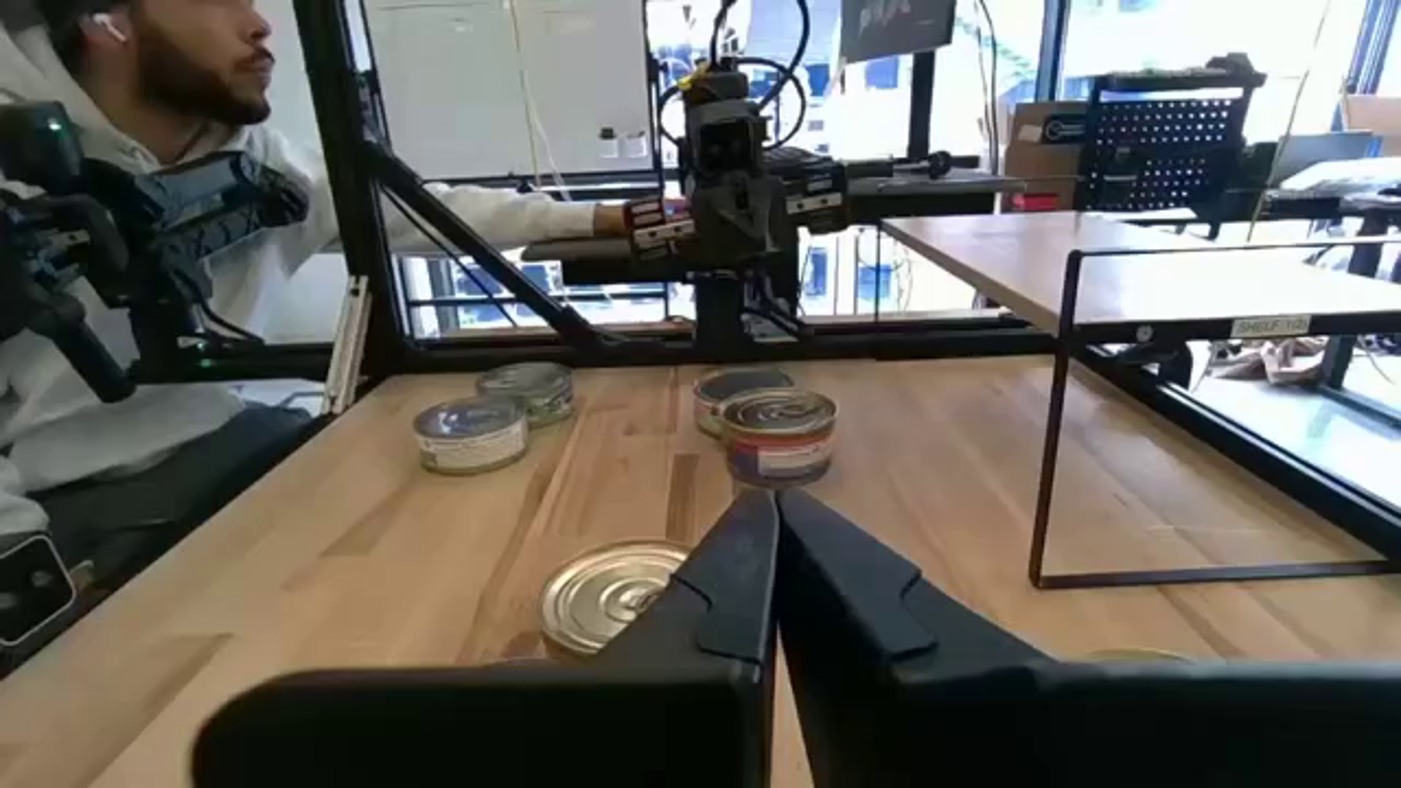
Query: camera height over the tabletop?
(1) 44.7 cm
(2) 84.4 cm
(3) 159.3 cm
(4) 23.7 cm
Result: (4) 23.7 cm
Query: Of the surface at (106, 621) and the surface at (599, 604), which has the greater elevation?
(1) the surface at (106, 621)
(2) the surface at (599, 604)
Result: (2) the surface at (599, 604)
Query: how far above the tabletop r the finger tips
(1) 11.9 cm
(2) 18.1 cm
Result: (2) 18.1 cm
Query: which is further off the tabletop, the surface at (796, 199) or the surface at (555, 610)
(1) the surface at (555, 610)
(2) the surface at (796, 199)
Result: (2) the surface at (796, 199)
